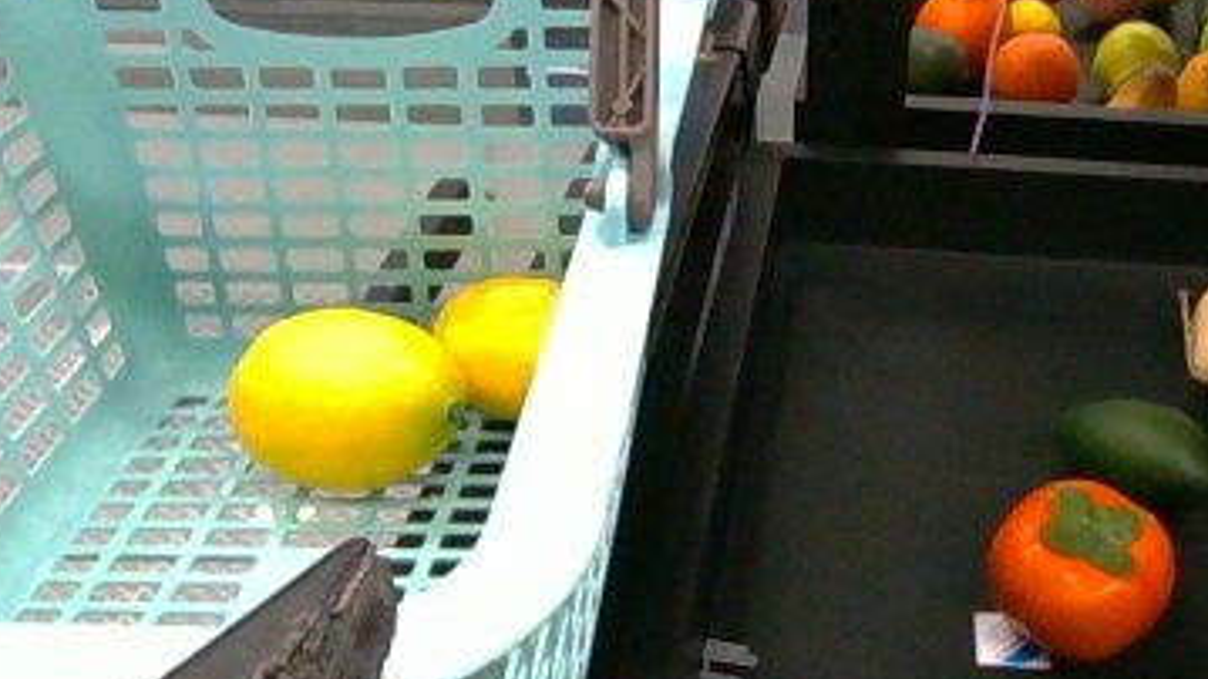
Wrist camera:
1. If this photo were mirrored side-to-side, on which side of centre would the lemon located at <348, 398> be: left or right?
Right.
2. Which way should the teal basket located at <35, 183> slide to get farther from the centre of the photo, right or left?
Left.
